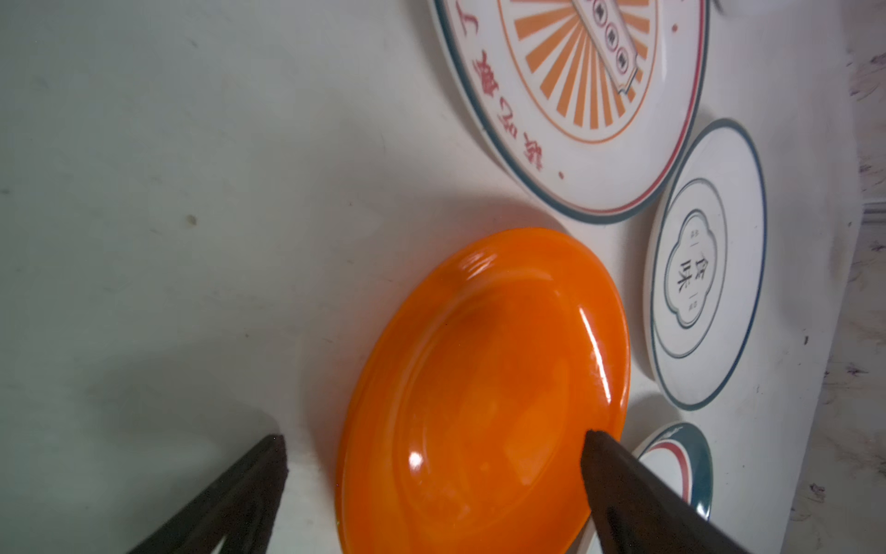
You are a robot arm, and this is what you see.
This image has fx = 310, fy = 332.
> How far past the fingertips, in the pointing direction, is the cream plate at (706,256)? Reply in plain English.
The approach-axis offset between the TCP and the cream plate at (706,256) is 14.9 centimeters.
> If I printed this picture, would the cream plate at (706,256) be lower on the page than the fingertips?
Nope.
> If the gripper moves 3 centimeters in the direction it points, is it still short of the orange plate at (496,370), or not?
Yep.
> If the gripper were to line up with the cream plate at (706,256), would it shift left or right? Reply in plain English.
Compared with the jaws, the cream plate at (706,256) is off to the right.
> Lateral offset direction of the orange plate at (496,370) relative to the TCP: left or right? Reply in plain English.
In the photo, the orange plate at (496,370) is found to the right of the gripper.
